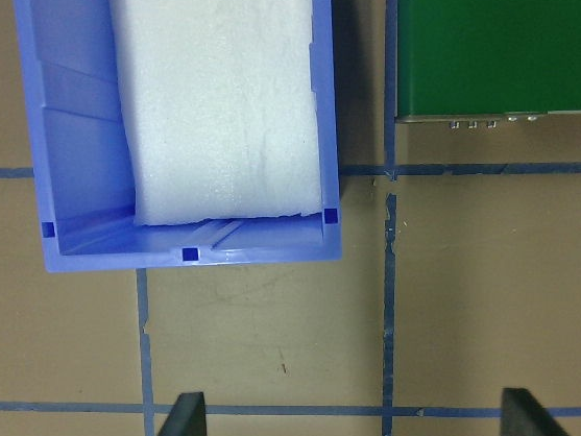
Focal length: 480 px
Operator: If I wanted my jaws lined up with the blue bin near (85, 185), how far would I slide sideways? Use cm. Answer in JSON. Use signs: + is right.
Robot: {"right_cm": -18.1}
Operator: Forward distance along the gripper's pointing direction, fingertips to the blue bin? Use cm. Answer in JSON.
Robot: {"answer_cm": 20.4}
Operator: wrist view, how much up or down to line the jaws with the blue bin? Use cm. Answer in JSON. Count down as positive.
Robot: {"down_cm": -6.6}
